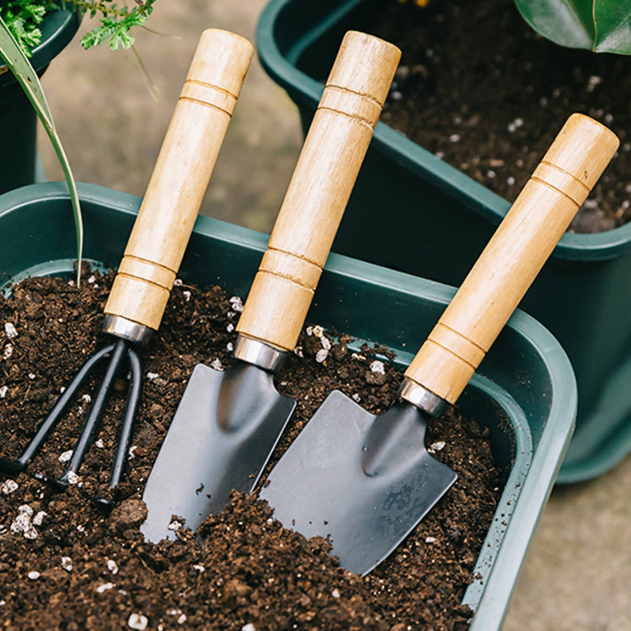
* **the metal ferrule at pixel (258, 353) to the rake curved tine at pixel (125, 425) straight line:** 5.3 cm
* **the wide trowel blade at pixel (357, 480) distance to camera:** 37.5 cm
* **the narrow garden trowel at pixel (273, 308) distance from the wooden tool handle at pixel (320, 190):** 4.5 cm
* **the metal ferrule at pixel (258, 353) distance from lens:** 38.0 cm
